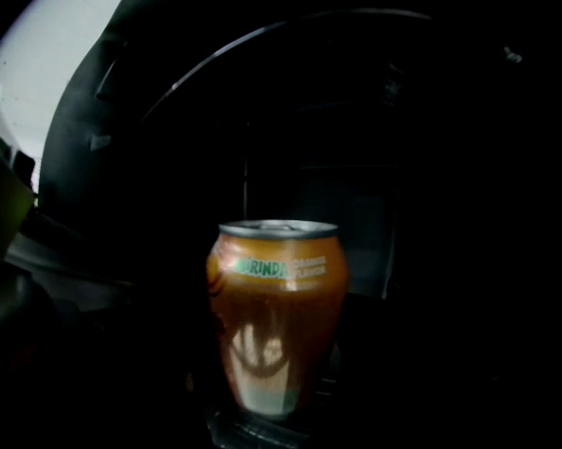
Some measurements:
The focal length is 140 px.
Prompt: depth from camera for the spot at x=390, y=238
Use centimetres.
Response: 19.3 cm

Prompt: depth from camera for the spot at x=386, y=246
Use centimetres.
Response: 19.6 cm

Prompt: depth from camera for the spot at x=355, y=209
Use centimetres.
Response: 21.3 cm

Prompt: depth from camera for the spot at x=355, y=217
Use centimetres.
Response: 21.3 cm

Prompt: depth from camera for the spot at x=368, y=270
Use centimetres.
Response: 20.9 cm

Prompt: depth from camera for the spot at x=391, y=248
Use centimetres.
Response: 19.3 cm

